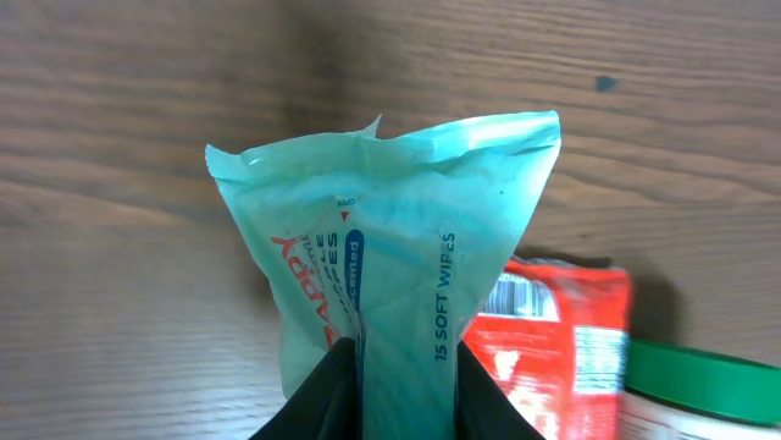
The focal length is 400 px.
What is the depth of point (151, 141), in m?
0.18
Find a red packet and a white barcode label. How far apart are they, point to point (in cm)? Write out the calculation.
Red packet: pixel (546, 337), depth ≈ 18.3 cm
White barcode label: pixel (521, 300), depth ≈ 18.8 cm
Offset in the image plane ≈ 1.9 cm
Depth offset = 18.8 − 18.3 = 0.5 cm
Straight-line distance = √(offset in the image plane² + depth offset²) = √(1.9² + 0.5²) = 2.0 cm
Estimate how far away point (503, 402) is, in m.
0.06
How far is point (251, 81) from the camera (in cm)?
19.7
